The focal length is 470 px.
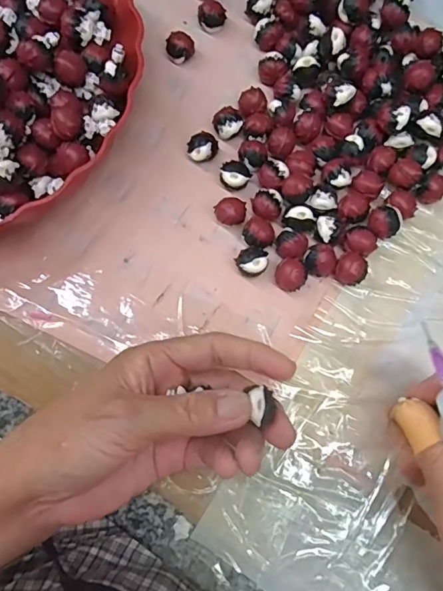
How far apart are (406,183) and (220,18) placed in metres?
0.18

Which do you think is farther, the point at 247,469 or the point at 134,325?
the point at 134,325

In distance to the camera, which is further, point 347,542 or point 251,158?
point 251,158

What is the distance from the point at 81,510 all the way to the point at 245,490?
0.09 metres

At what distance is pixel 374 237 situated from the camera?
0.29 meters

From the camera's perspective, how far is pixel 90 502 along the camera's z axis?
9.12 inches

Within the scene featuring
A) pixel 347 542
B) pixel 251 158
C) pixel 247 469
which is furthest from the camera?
pixel 251 158

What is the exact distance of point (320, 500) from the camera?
271 millimetres

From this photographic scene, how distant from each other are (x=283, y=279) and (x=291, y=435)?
0.10 meters

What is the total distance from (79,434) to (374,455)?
0.17 meters

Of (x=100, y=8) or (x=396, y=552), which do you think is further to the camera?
(x=100, y=8)

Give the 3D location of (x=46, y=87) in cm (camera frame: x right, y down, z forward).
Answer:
(-11.1, -13.2, 30.1)

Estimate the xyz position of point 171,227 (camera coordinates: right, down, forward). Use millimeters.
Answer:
(-33, -45, 310)

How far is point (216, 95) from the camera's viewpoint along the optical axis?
1.113 feet

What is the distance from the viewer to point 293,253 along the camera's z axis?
292 millimetres

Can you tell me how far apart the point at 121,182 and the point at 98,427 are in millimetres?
171

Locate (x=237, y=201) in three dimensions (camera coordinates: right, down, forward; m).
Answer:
(0.010, -0.060, 0.299)

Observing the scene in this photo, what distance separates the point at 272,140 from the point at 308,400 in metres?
0.17

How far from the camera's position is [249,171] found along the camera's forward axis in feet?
1.02

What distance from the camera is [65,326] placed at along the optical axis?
291mm

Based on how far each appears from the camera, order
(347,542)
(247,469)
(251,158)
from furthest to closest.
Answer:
(251,158) → (347,542) → (247,469)

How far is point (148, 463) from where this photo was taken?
24.7 centimetres

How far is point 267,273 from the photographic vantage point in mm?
304
